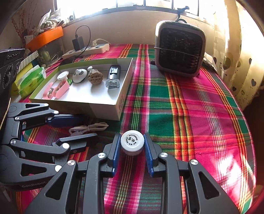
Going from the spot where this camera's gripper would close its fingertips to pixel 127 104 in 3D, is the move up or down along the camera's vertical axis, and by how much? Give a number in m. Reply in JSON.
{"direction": "up", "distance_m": 0.046}

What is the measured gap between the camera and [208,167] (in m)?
0.091

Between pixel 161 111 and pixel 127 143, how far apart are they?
0.078 metres

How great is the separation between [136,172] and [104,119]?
0.088 m

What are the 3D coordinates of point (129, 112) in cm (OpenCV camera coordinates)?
(-0.2, 0.3, 15.8)

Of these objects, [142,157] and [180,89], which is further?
[180,89]

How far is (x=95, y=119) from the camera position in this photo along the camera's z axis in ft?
0.494

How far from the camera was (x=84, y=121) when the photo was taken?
149 mm

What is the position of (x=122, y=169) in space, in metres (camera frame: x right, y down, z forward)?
(-0.010, 0.069, 0.105)

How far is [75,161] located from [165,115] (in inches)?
5.23

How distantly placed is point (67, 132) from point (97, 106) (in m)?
0.073

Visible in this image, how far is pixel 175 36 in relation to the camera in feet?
0.501

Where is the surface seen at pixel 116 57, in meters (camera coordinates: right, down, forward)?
(-0.052, -0.184, 0.314)

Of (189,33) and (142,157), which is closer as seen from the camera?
(142,157)

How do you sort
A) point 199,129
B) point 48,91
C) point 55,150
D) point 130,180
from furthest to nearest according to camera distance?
point 48,91, point 199,129, point 130,180, point 55,150

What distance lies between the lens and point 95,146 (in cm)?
12.4

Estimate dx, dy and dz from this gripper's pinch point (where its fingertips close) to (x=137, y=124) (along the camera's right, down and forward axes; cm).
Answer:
(0.8, -1.7, 1.3)

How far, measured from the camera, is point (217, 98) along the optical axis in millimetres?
173

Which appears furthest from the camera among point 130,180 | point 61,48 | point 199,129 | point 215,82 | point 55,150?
point 61,48

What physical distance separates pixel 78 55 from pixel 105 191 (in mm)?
500

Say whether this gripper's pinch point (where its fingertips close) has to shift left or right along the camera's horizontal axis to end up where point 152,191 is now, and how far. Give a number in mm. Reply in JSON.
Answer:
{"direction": "right", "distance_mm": 22}

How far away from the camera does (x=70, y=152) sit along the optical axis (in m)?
0.084

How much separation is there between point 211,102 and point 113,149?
207mm

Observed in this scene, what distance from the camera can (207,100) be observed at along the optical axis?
169mm

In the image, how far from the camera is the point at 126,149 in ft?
0.335

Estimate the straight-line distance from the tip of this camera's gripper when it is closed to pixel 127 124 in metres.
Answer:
0.023
